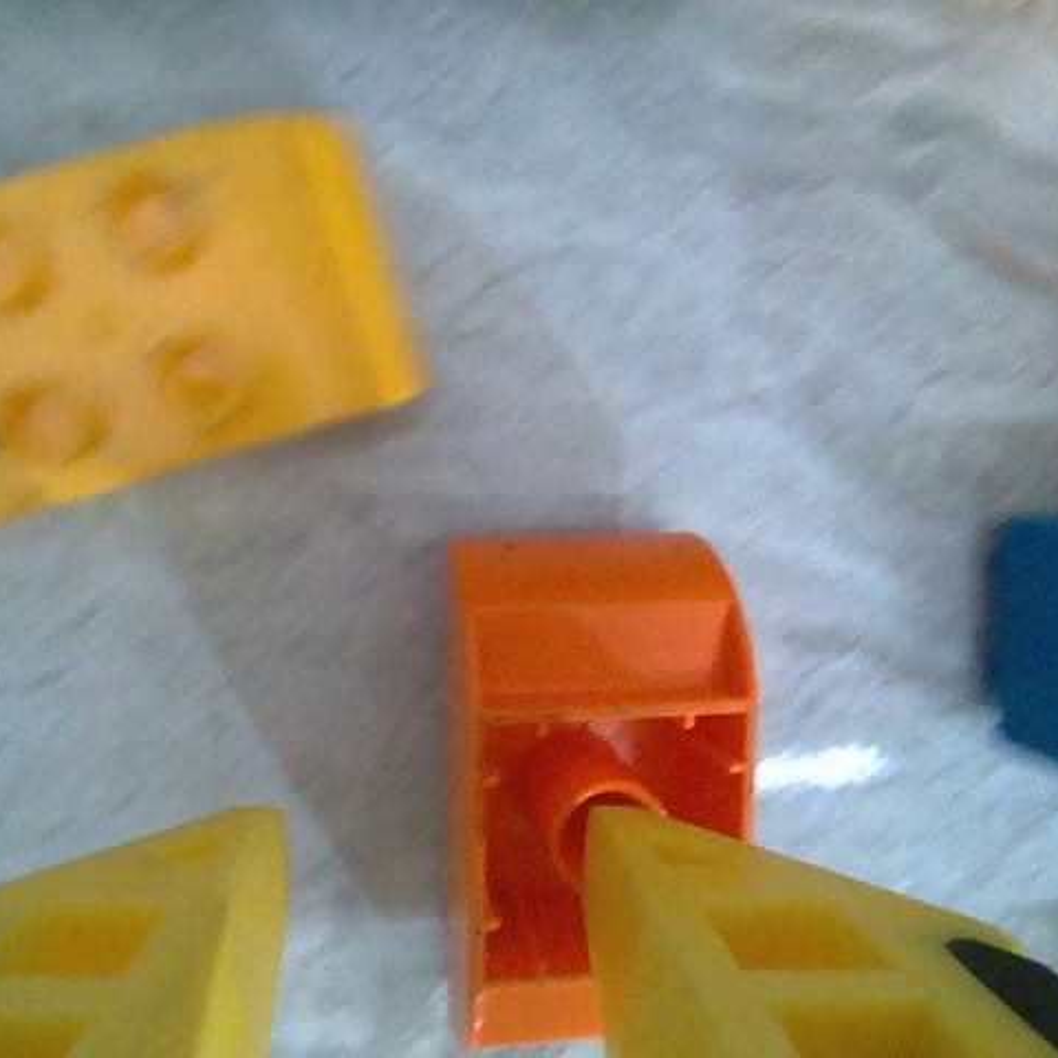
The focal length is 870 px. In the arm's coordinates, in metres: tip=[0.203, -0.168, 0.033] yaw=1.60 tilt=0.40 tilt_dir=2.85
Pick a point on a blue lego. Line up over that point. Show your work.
Blue lego: pixel (1052, 574)
Spot straight below the gripper: (418, 802)
Gap right in the image ≈ 0.080 m
Gap up in the image ≈ 0.028 m
Image right, in the arm's axes = (cos(yaw), sin(yaw)) = (cos(1.60), sin(1.60)) = (-0.029, 1.000)
Image up, in the arm's axes = (-sin(yaw), cos(yaw)) = (-1.000, -0.029)
Move = gap right × image right + gap up × image up = 0.080 × (-0.029, 1.000) + 0.028 × (-1.000, -0.029) = (-0.030, 0.079) m
New position = tip + move = (0.203, -0.168) + (-0.030, 0.079) = (0.173, -0.089) m
Length of the move = √((-0.030)² + 0.079²) = 0.085 m
Lined up already (within 0.02 m)? 0.085 ≥ 0.02, so no
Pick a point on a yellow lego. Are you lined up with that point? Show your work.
Yellow lego: pixel (67, 331)
Spot straight below the gripper: (418, 802)
Gap right in the image ≈ -0.036 m
Gap up in the image ≈ 0.055 m
Image right, in the arm's axes = (cos(yaw), sin(yaw)) = (cos(1.60), sin(1.60)) = (-0.029, 1.000)
Image up, in the arm's axes = (-sin(yaw), cos(yaw)) = (-1.000, -0.029)
Move = gap right × image right + gap up × image up = -0.036 × (-0.029, 1.000) + 0.055 × (-1.000, -0.029) = (-0.054, -0.038) m
New position = tip + move = (0.203, -0.168) + (-0.054, -0.038) = (0.149, -0.206) m
Length of the move = √((-0.054)² + (-0.038)²) = 0.066 m
Lined up (within 0.02 m)? 0.066 ≥ 0.02, so no
